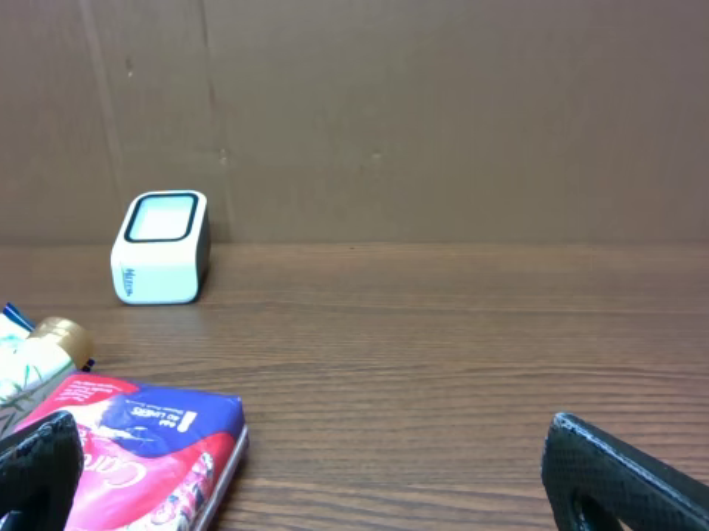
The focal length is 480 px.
measured distance the scanner near (160, 247) to the red pack near (142, 441): 0.267 metres
Distance (the spot at (281, 160), the spot at (454, 266)): 0.249 metres
the scanner near (160, 247) camera range: 0.477 metres
more remote of the spot at (22, 282) and the red pack near (142, 441): the spot at (22, 282)
the spot at (439, 61) observed depth: 0.549 metres
camera depth of the spot at (634, 291): 0.524 metres
farther target (the spot at (538, 337), the spot at (454, 266)): the spot at (454, 266)
the spot at (281, 160) depth from viewpoint: 0.599 metres
